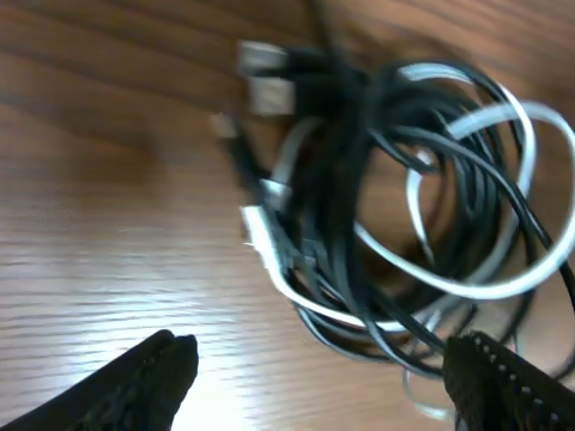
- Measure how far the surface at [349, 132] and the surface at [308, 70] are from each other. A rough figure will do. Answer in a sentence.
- The distance is about 1 inch.
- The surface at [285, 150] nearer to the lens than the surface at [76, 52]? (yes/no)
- No.
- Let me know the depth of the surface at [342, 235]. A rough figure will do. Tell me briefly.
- About 6 inches.
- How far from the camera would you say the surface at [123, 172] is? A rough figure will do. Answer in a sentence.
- The depth is 5 inches.
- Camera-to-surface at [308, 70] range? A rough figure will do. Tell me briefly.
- Looks like 6 inches.
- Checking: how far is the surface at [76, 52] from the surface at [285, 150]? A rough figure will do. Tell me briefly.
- roughly 3 inches
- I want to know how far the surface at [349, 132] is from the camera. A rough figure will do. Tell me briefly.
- Roughly 6 inches.
